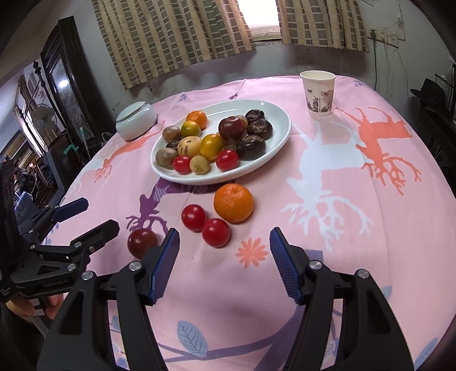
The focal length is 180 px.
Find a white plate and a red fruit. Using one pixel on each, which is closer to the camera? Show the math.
White plate: at (274, 114), depth ≈ 30.0 cm
Red fruit: at (216, 231), depth ≈ 17.1 cm
Comparison: 17.1 < 30.0
Answer: red fruit
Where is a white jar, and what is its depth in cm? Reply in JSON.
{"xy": [138, 118], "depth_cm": 43.4}
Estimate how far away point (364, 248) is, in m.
0.126
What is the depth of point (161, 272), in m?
0.080
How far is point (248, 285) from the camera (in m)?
0.146
